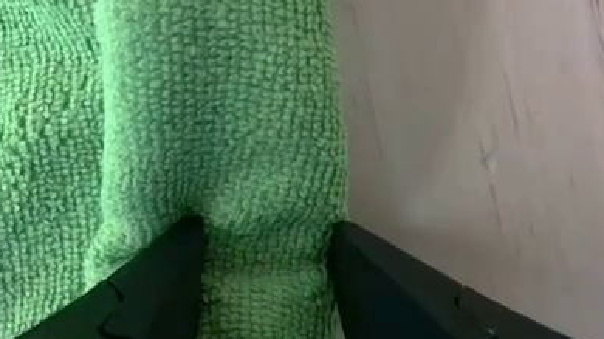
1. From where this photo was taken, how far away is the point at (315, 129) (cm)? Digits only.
9.8
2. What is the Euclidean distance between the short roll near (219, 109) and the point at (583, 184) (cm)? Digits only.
7.4
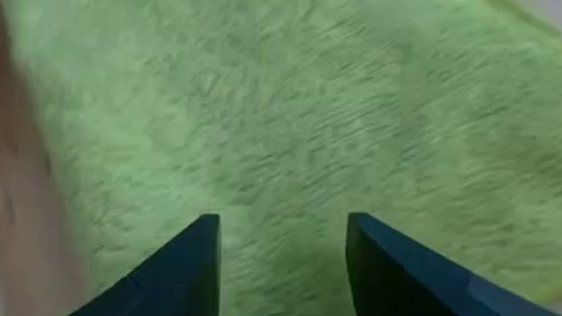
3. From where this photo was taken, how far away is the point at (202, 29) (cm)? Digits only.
17.2
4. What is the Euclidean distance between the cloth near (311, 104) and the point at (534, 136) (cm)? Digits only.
6.0
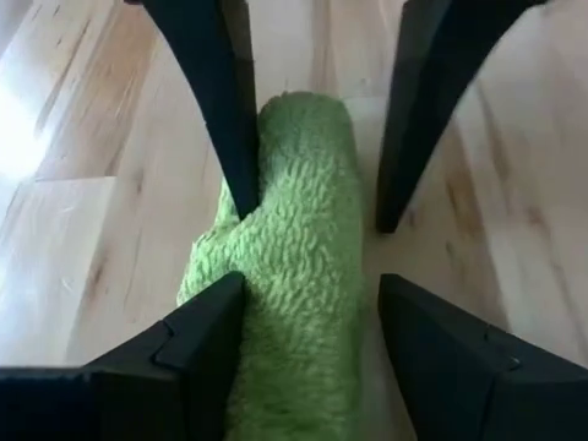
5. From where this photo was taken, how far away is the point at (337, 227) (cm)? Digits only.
10.3
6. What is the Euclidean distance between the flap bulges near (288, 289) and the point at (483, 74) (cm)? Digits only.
12.1
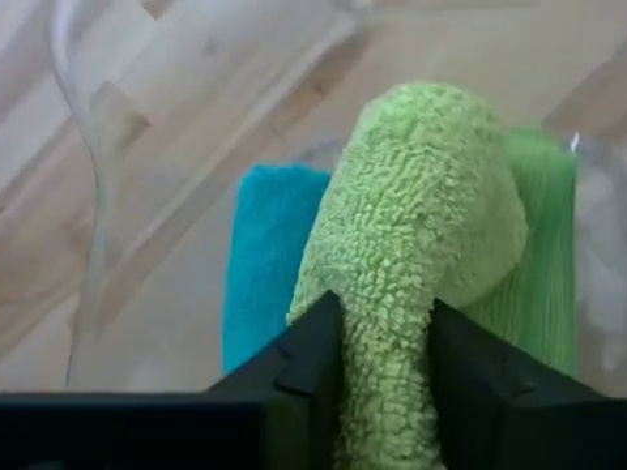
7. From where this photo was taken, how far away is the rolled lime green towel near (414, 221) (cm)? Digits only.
8.9
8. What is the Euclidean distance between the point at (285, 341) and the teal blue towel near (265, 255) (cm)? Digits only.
5.9
